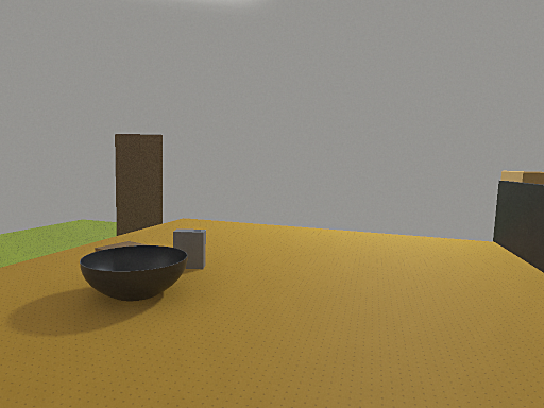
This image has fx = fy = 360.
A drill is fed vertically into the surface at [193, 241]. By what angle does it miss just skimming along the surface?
0 deg
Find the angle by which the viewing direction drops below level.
6 deg
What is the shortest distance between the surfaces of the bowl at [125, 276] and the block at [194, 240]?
0.061 meters
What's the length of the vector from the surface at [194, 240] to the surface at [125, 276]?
0.227 meters
